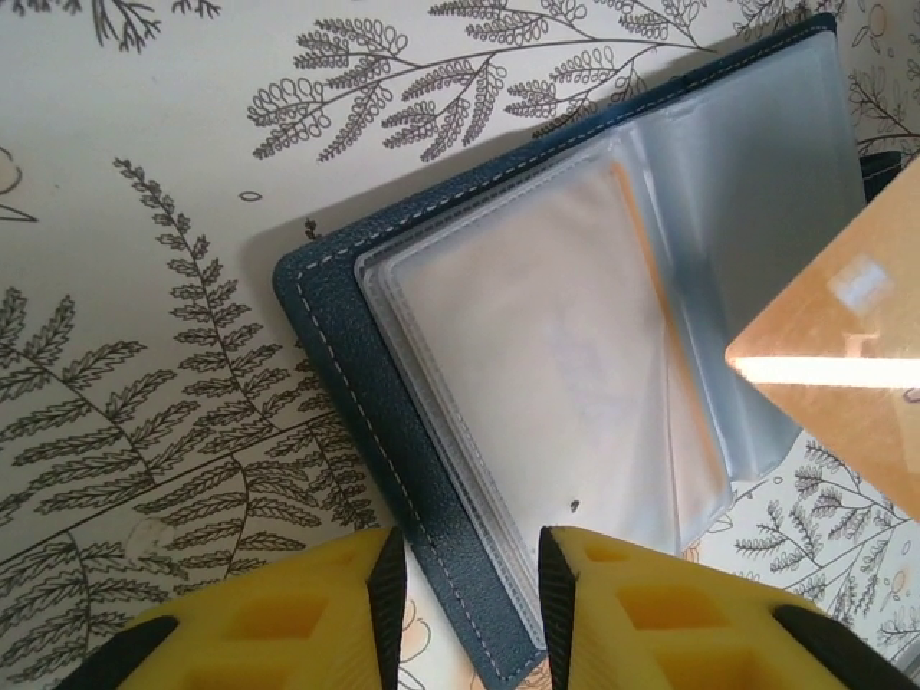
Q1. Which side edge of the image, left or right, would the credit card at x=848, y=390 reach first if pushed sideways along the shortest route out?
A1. Right.

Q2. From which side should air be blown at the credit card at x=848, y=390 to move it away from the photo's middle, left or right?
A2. Left.

